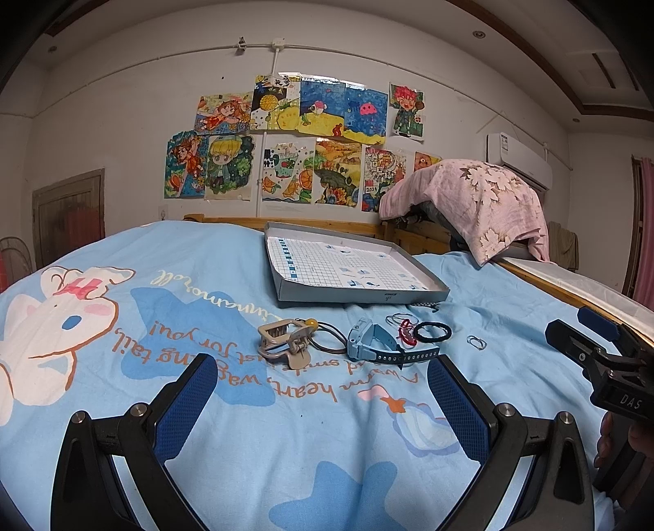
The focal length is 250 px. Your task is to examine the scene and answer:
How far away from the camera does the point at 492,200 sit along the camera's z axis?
24.42 inches

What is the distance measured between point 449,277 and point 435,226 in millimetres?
525

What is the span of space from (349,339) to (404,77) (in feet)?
5.370

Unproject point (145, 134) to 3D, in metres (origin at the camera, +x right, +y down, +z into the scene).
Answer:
(-1.006, -0.856, 0.968)

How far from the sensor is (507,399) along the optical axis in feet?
0.621

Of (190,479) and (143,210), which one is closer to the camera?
(190,479)

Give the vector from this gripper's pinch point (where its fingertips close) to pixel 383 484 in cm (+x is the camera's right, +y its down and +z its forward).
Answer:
(3.8, 8.9, -1.4)

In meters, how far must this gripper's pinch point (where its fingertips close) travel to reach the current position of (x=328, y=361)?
0.159

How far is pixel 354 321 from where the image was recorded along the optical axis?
0.373m

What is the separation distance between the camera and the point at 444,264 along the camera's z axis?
2.051 ft

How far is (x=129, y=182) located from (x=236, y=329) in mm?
1415

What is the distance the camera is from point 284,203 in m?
1.274

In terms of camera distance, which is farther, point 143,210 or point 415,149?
point 415,149

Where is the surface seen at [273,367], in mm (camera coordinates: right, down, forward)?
(-53, 89, 260)

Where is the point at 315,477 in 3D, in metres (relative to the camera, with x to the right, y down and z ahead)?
(-0.005, 0.132, 0.136)

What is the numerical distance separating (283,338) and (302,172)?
116.6 centimetres

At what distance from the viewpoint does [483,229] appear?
1.993 ft

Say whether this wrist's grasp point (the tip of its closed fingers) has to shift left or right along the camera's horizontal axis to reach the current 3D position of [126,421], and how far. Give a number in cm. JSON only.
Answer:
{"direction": "left", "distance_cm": 6.2}

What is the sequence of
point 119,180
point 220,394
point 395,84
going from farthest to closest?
point 395,84 → point 119,180 → point 220,394

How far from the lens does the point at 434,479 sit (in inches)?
4.64

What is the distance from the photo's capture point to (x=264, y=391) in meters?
0.214

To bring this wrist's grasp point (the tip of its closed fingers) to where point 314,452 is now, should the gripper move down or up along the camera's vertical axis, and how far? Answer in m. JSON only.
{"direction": "down", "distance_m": 0.090}

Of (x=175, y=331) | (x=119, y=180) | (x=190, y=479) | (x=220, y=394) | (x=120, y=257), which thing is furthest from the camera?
(x=119, y=180)

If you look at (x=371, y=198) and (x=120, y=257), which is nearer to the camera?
(x=120, y=257)

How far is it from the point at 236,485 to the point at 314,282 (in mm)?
346

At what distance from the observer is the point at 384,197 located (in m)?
1.238

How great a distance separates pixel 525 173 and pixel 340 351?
6.426ft
